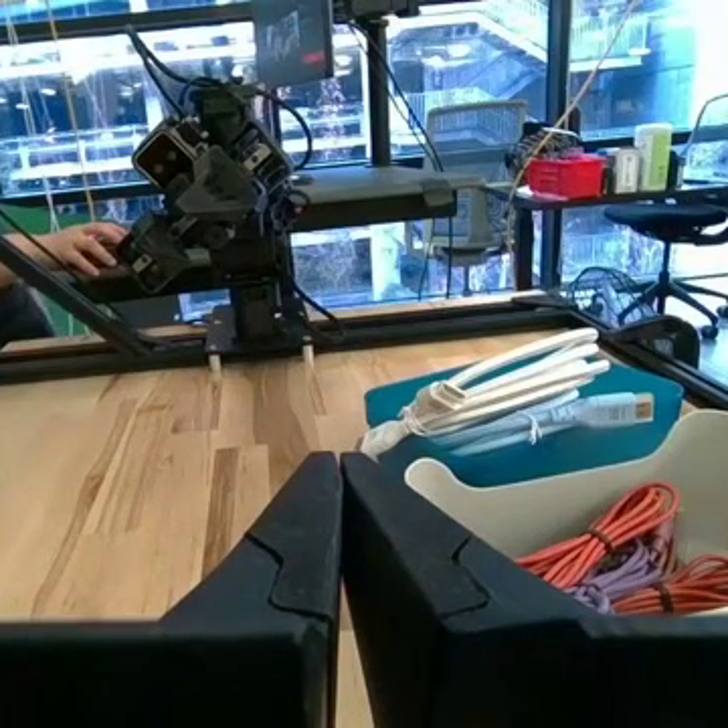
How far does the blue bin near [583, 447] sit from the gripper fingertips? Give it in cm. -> 31.1 centimeters
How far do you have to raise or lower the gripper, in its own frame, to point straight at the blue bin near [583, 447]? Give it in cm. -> down 12.0 centimeters
